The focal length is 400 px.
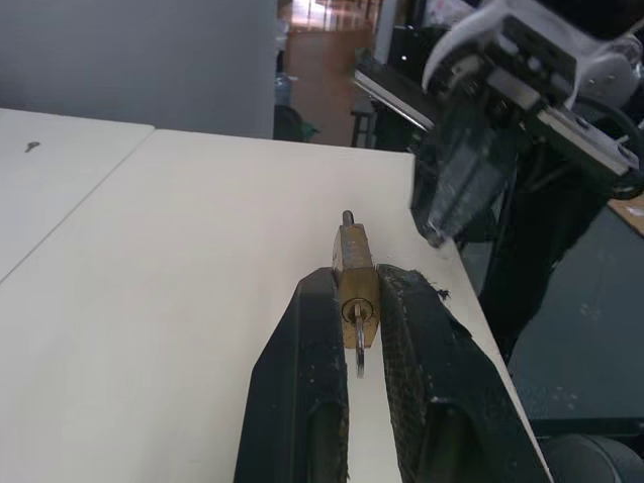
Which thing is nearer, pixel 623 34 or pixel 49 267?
pixel 623 34

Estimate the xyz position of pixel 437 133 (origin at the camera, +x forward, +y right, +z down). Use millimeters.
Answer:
(145, 42, -39)

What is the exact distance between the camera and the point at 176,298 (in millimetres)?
304

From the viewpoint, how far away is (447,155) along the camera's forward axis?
0.457ft

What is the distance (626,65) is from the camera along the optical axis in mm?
226

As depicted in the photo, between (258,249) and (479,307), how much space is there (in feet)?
0.682

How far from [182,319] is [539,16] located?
10.60 inches

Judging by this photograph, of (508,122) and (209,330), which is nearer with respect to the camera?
(508,122)

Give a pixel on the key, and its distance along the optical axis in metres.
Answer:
(360,342), 0.092 metres

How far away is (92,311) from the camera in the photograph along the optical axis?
0.287 m

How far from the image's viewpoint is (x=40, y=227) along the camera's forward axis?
0.358m

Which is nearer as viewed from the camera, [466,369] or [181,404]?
[466,369]

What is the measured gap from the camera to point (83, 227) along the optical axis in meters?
0.365

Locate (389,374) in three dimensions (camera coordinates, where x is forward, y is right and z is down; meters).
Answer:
(0.077, 0.013, 0.026)

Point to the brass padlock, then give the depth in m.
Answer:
(356, 277), 0.095 m

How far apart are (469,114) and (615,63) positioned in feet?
0.486

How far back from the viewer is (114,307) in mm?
292

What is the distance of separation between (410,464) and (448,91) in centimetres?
13.8

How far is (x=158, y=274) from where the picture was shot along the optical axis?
0.323 m
